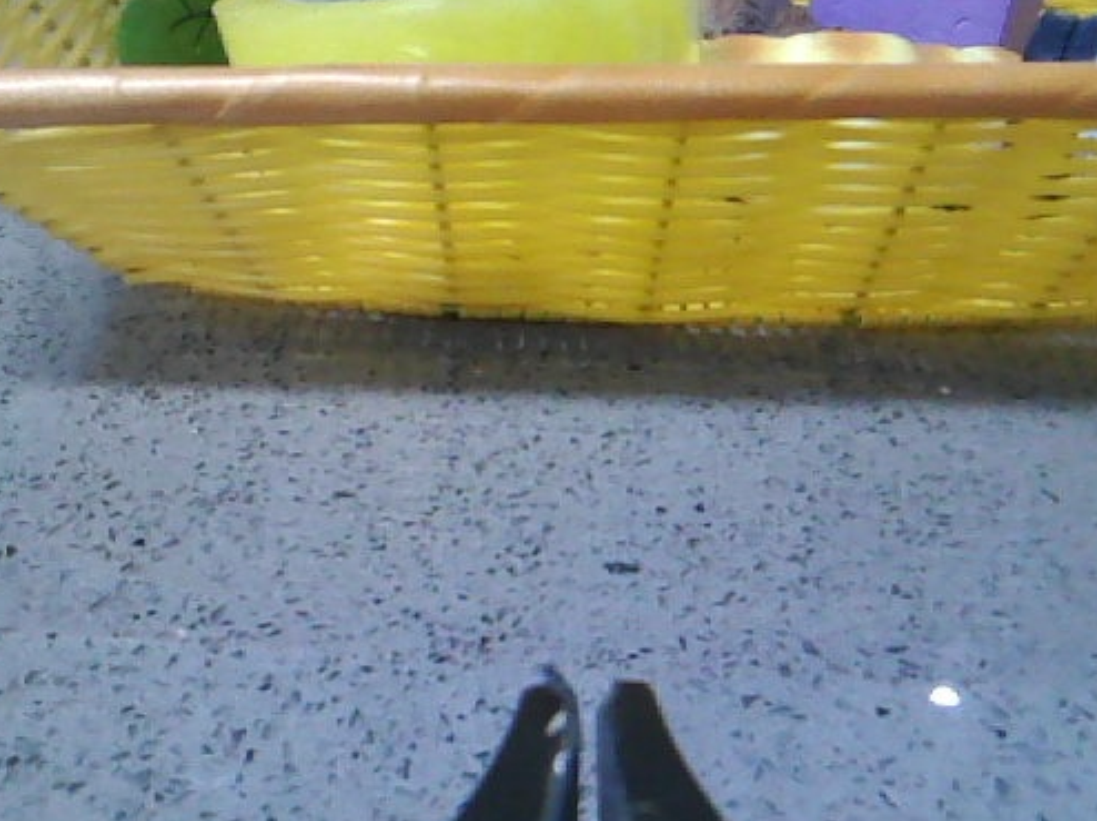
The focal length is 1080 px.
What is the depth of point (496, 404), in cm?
23.2
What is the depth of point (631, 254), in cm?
22.4
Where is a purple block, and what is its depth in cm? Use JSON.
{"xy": [960, 1], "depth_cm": 32.6}
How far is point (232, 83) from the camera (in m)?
0.183
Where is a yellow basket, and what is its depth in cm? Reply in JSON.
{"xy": [1040, 189], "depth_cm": 20.7}
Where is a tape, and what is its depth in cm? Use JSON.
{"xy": [387, 9], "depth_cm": 22.0}
